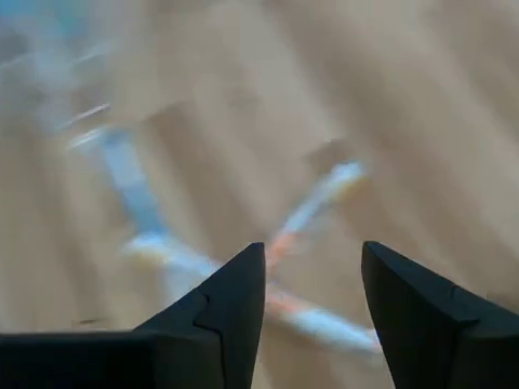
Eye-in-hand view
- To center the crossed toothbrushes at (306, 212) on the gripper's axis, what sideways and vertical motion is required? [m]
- 0.004 m right / 0.047 m down
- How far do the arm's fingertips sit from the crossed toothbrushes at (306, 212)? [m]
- around 0.148 m
